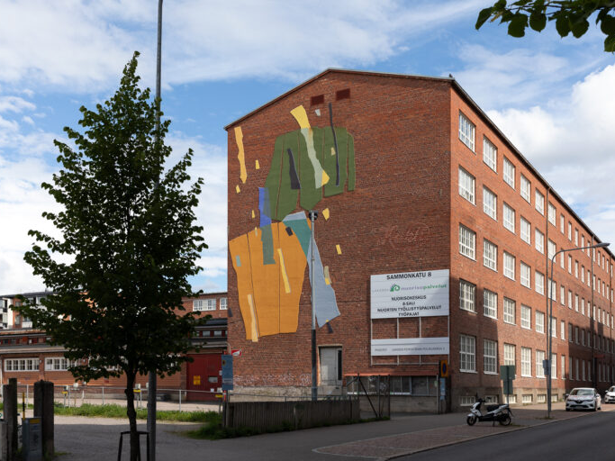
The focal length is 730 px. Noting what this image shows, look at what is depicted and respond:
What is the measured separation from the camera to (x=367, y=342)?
40.6m

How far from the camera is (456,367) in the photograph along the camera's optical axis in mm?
39497

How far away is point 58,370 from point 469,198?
34292mm

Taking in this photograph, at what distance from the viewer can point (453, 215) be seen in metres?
40.1

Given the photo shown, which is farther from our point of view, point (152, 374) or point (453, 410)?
point (453, 410)

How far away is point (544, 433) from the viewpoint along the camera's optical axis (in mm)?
25636

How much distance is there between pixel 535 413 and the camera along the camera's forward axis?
130 ft

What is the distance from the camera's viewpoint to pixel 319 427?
85.6ft

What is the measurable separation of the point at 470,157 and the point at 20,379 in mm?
39404

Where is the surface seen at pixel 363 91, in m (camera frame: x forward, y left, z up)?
(43.14, -3.30, 8.22)

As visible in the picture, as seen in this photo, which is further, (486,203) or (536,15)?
(486,203)

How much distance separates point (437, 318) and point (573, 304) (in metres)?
40.4

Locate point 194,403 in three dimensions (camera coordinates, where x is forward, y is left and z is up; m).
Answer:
(44.31, 6.88, -10.51)

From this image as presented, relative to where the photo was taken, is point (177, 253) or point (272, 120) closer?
point (177, 253)

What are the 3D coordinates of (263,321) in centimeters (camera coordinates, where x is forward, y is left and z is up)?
(4526, 273, -566)

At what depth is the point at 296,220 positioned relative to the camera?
146ft

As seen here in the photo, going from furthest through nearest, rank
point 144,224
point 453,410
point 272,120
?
point 272,120 → point 453,410 → point 144,224

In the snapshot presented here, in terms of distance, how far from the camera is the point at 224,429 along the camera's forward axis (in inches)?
852

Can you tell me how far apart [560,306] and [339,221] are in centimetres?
3367

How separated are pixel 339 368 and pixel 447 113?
15621 mm

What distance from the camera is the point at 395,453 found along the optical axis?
18381 millimetres

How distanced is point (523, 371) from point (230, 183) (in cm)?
2560

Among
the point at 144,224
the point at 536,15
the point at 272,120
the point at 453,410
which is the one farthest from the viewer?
the point at 272,120
